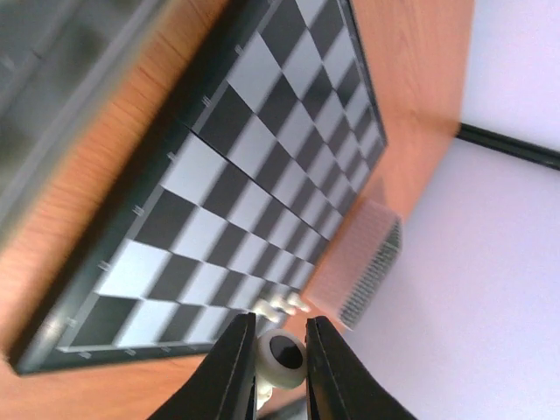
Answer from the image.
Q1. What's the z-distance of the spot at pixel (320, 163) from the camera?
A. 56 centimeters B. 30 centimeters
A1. B

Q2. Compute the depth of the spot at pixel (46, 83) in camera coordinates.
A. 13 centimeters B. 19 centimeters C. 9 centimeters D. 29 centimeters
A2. A

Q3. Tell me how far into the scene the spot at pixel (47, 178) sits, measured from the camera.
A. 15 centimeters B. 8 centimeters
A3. A

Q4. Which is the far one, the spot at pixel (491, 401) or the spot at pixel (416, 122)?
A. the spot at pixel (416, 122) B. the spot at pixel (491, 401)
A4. B

